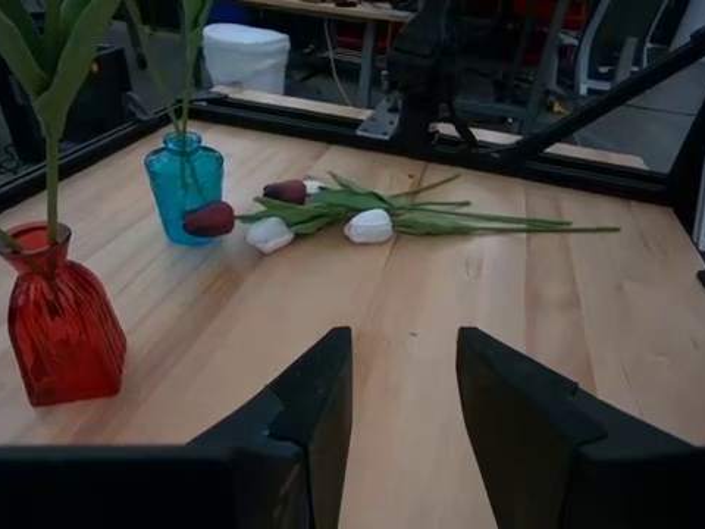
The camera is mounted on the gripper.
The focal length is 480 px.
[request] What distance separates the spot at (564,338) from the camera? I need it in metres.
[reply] About 0.398 m.
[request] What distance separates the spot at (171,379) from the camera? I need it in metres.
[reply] About 0.336 m.
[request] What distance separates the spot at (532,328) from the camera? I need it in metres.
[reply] About 0.408 m.
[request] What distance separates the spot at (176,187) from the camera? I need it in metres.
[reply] About 0.434 m.
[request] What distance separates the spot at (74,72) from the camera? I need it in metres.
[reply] About 0.199 m.
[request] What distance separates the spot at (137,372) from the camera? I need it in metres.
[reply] About 0.339 m.
